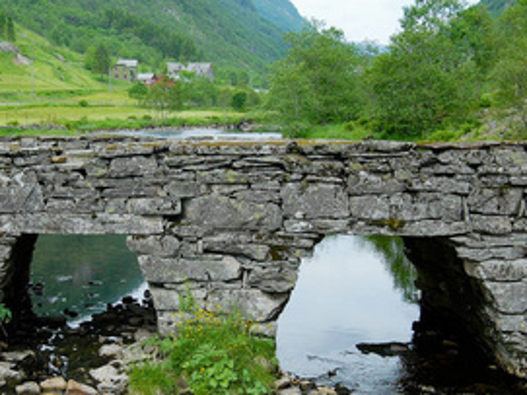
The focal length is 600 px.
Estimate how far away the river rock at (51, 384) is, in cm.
821.1
